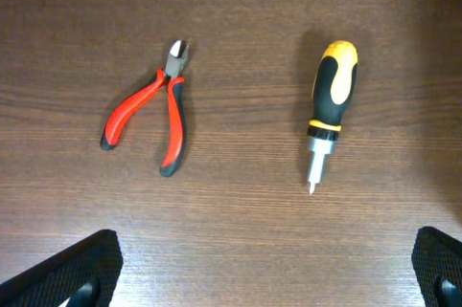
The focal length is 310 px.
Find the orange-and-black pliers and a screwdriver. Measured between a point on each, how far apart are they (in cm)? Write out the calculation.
Orange-and-black pliers: at (169, 77), depth ≈ 25.4 cm
Screwdriver: at (335, 77), depth ≈ 22.5 cm
Difference in the image plane ≈ 13.0 cm
Depth difference = 25.4 − 22.5 = 2.9 cm
Distance = √(difference in the image plane² + depth difference²) = √(13.0² + 2.9²) = 13.3 cm
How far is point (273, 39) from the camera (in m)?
0.256
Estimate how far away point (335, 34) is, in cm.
25.4
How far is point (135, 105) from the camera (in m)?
0.253
